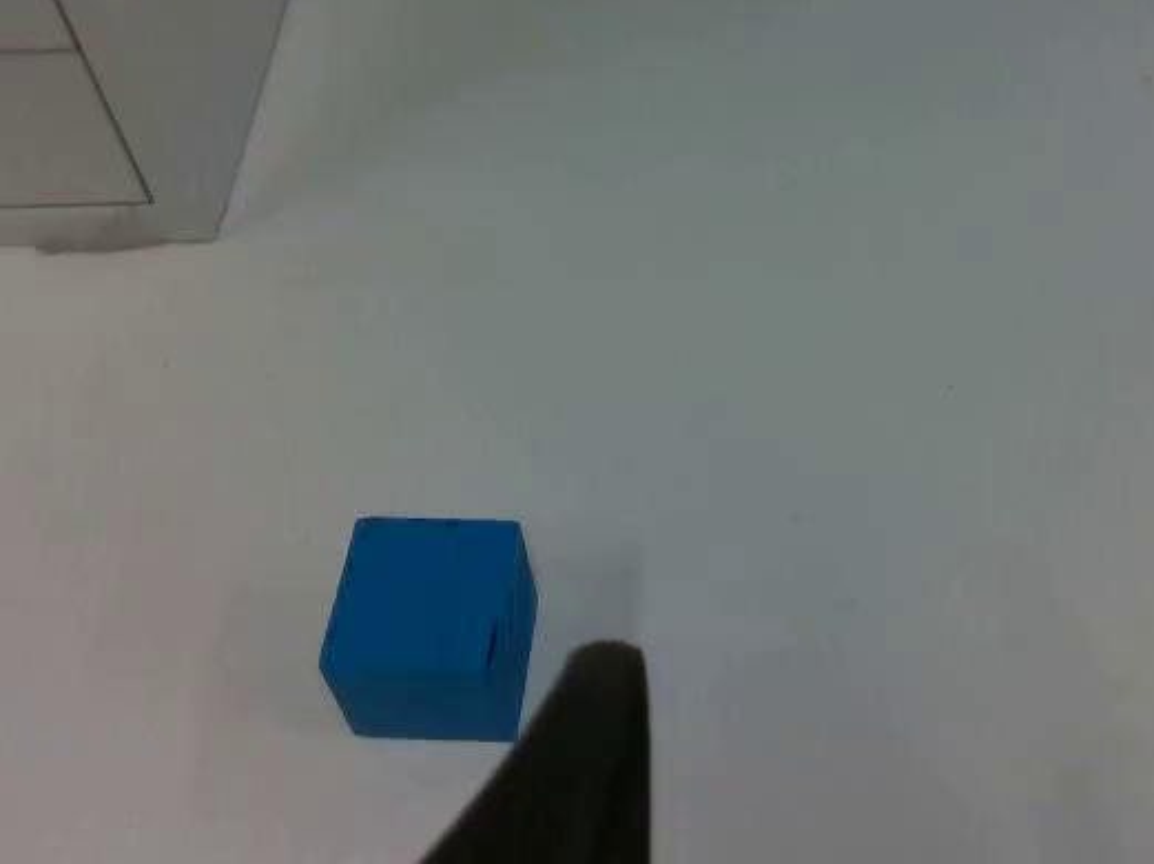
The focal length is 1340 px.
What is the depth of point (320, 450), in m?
0.488
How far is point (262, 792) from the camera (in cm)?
40.3
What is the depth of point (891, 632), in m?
0.432
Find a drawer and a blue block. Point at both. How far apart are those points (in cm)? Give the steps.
Drawer: pixel (60, 149), depth ~ 51.8 cm
Blue block: pixel (426, 652), depth ~ 37.7 cm
Offset in the image plane ~ 23.4 cm
Depth offset = 51.8 - 37.7 = 14.1 cm
Straight-line distance = sqrt(offset in the image plane**2 + depth offset**2) = sqrt(23.4**2 + 14.1**2) = 27.3 cm
